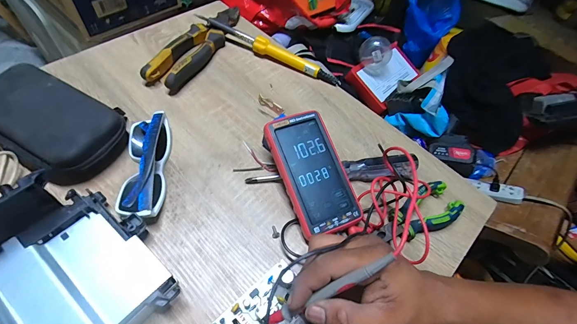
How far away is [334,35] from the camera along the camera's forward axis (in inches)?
38.38

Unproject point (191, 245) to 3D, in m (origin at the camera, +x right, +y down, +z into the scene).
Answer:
(-0.107, 0.092, 0.332)

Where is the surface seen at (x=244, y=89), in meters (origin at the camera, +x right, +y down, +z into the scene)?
(-0.067, -0.113, 0.469)

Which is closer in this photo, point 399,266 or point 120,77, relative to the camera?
point 399,266

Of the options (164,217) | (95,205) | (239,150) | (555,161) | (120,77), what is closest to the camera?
(95,205)

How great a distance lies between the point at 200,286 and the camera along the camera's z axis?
31.0cm

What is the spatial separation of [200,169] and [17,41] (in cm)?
159.9

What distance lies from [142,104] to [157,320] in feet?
0.935

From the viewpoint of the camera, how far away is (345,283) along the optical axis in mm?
233

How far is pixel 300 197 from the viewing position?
13.44 inches

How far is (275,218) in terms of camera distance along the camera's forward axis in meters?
0.359

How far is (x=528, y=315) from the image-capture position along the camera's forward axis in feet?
0.924

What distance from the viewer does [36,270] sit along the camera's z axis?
262mm

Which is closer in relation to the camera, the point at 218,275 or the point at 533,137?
the point at 218,275

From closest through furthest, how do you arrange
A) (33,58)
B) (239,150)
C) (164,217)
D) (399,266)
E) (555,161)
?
(399,266)
(164,217)
(239,150)
(555,161)
(33,58)

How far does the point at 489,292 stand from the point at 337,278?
16.8 cm

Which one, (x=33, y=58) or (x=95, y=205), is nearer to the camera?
(x=95, y=205)

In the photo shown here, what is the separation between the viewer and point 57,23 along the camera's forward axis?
0.823 metres

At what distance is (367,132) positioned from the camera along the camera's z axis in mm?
446

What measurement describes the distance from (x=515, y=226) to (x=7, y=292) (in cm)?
84.2

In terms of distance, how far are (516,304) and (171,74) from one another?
1.603ft

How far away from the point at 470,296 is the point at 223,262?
24.6cm

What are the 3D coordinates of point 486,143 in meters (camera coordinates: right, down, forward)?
(0.554, -0.052, 0.835)
